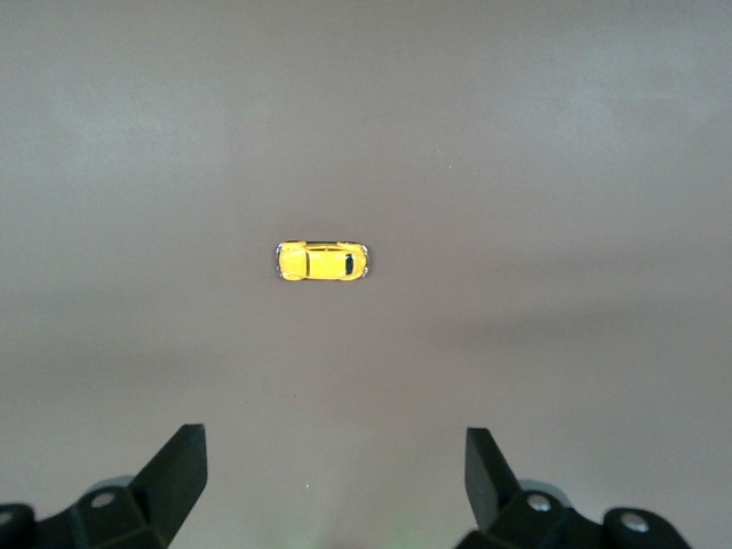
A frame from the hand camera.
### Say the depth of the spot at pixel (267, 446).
24.4 in.

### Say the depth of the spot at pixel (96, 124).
20.3 in.

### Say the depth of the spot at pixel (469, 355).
23.3 in.

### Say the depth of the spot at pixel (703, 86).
20.5 in.

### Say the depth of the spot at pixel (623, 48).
20.0 in.

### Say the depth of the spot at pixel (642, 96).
20.5 in.

